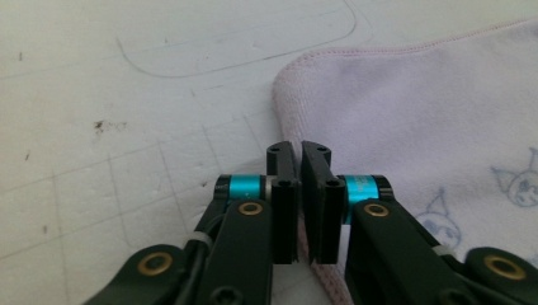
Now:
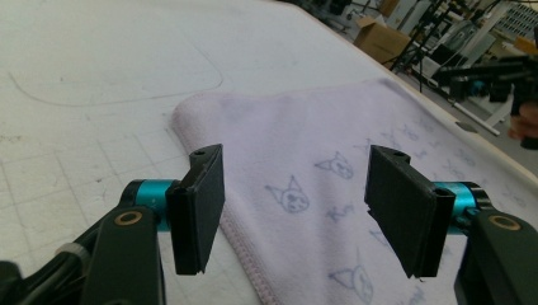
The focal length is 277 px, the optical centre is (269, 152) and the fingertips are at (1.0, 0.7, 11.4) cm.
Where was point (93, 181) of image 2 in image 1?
[197, 184]
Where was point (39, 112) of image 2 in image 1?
[144, 88]
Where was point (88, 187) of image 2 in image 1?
[192, 194]
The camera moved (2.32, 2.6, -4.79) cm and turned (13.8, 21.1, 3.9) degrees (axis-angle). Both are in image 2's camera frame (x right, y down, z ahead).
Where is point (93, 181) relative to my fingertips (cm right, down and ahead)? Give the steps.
Same point in image 1: (197, 184)
Lens distortion: small
Without the rotation = (197, 184) rotated by (-13.8, -21.1, -3.9) degrees = (65, 280)
Disparity in y = 280 - 181 = 99 px
Pixels from centre = 280 - 152 = 128 px
Depth = (focal length * move down - pixels from centre * move ahead) / disparity = (277 * 2.6 - 128 * (-4.79)) / 99 = (720.2 - (-613.12)) / 99 = 1333.32 / 99 = 13.5 cm
Right of the camera = (x - centre x) * depth / focal length = (93 - 269) * 13.5 / 277 = -8.6 cm
Down from the camera = (y - centre y) * depth / focal length = (181 - 152) * 13.5 / 277 = 1.4 cm
Offset = (right, down, depth) - fingertips = (-8.6, 1.4, 13.5) - (1.0, 0.7, 11.4) = (-9.6, 0.7, 2.1) cm
Would the fingertips close on that exact spot? no
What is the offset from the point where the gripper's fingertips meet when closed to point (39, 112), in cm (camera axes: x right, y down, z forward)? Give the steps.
Same point in image 1: (144, 88)
Lens distortion: small
Without the rotation = (144, 88) rotated by (-13.8, -21.1, -3.9) degrees = (-9, 163)
Disparity in y = 163 - 112 = 51 px
Pixels from centre = 163 - 152 = 11 px
Depth = (focal length * move down - pixels from centre * move ahead) / disparity = (277 * 2.6 - 11 * (-4.79)) / 51 = (720.2 - (-52.69)) / 51 = 772.89 / 51 = 15.2 cm
Right of the camera ~ -12.8 cm
Down from the camera ~ -2.2 cm
Offset = (right, down, depth) - fingertips = (-12.8, -2.2, 15.2) - (1.0, 0.7, 11.4) = (-13.8, -2.9, 3.8) cm
Would the fingertips close on that exact spot? no
